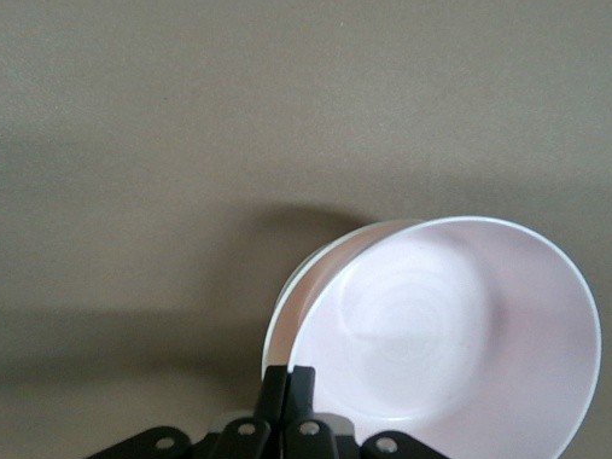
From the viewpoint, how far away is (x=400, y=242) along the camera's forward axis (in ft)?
0.677

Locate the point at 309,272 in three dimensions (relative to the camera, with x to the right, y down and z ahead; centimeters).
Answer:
(0.2, 1.7, 19.0)

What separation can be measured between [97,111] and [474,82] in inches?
6.83

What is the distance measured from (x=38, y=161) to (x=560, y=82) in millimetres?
250

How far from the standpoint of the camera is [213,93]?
0.666 feet

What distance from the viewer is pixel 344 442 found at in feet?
0.392

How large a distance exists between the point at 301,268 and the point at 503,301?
0.092m

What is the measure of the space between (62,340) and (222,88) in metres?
0.130

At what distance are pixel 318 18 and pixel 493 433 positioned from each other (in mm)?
195

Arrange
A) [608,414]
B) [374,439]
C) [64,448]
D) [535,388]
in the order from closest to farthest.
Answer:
[374,439] < [535,388] < [64,448] < [608,414]

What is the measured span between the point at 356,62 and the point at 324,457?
0.169 m

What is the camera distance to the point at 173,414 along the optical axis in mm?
221

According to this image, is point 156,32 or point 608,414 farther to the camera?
point 608,414

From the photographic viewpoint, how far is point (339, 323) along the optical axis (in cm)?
21.1

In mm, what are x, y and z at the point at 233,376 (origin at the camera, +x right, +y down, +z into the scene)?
(-35, 71, 225)

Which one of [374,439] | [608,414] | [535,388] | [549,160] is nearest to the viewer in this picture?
[374,439]

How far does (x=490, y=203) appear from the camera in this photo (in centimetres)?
24.0

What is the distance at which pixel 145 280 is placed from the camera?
209mm

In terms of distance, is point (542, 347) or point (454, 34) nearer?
point (542, 347)

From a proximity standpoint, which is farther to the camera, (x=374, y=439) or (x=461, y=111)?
(x=461, y=111)

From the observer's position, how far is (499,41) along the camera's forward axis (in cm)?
22.7

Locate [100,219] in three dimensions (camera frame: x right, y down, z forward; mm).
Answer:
(-88, -4, 202)

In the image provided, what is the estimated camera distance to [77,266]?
203 millimetres
